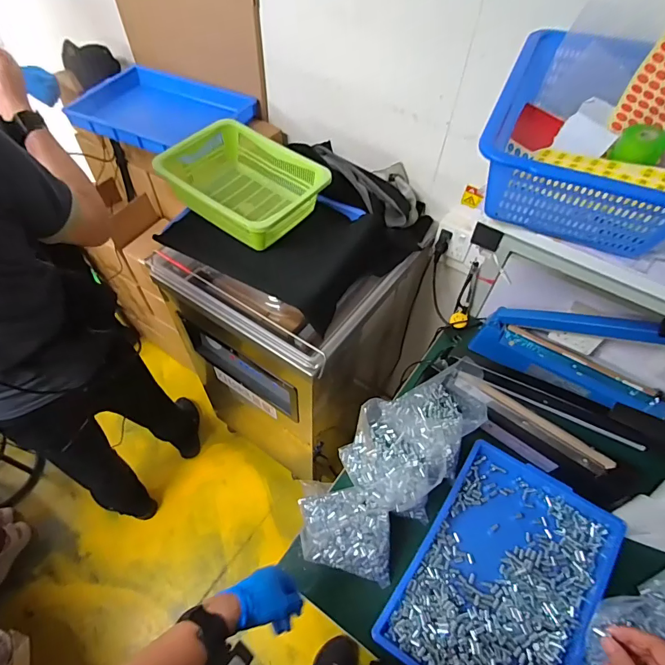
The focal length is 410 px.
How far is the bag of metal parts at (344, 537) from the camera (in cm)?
72.7
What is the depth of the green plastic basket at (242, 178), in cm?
88.0
